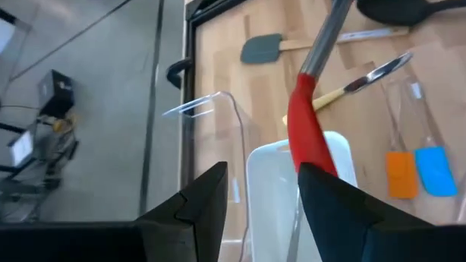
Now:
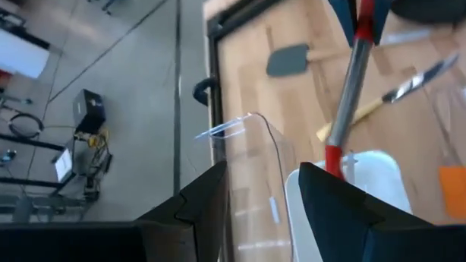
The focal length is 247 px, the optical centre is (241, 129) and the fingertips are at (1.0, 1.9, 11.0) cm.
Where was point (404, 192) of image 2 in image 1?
[353, 174]
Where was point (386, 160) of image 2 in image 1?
[341, 144]
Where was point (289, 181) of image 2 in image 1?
[249, 160]
